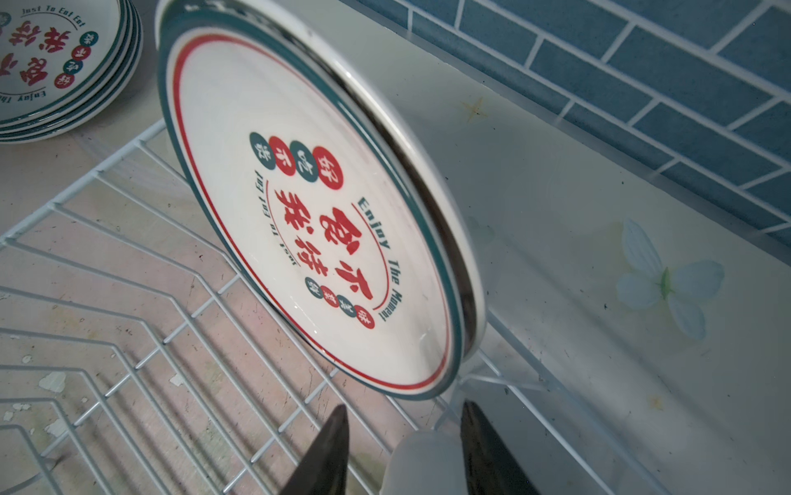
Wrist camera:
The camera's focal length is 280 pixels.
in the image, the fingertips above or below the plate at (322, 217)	below
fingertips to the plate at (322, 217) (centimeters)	8.5
